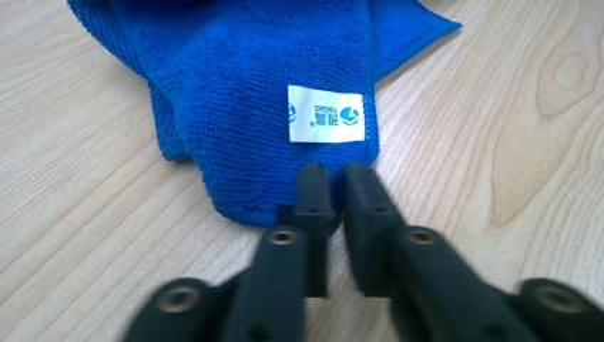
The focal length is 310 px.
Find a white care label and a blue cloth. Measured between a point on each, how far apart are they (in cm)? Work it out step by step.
White care label: at (325, 111), depth: about 10.4 cm
Blue cloth: at (218, 53), depth: about 10.6 cm
Offset across the image: about 4.2 cm
Depth offset = 10.6 - 10.4 = 0.2 cm
Straight-line distance = sqrt(offset across the image^2 + depth offset^2) = sqrt(4.2^2 + 0.2^2) = 4.2 cm
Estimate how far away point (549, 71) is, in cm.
14.0
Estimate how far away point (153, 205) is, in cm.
12.1
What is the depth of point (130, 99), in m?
0.147
